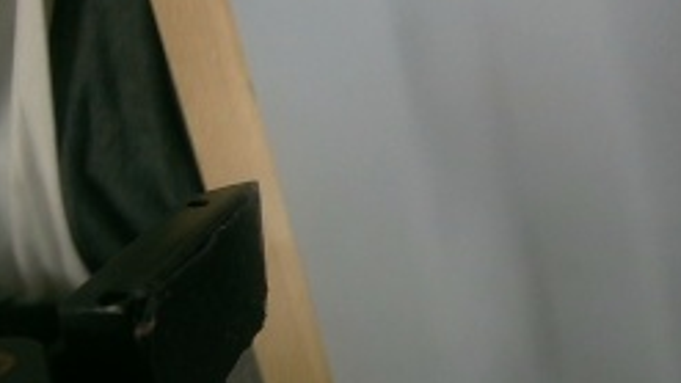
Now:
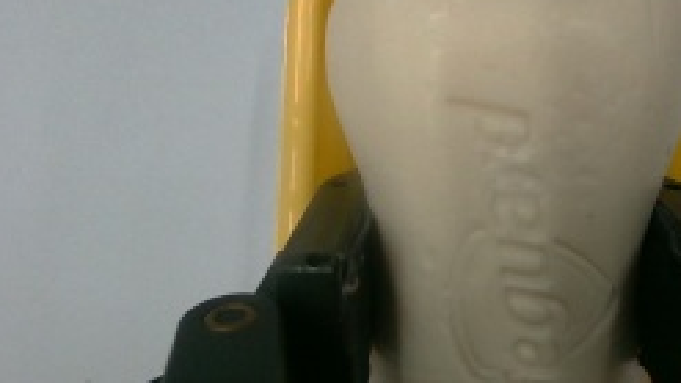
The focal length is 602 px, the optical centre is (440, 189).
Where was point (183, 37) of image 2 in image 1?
out of view
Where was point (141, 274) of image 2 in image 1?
out of view
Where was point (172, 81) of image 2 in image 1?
out of view
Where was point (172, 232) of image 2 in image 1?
out of view
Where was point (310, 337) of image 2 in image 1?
on the gripper
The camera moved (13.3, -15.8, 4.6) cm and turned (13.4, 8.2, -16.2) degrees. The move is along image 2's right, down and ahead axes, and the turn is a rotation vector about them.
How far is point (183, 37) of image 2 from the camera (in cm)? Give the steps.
Match in image 1: out of view, so can't triangulate
Estimated depth ≈ 15.0 cm
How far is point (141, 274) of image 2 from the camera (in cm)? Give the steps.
Match in image 1: out of view, so can't triangulate
Estimated depth ≈ 14.5 cm
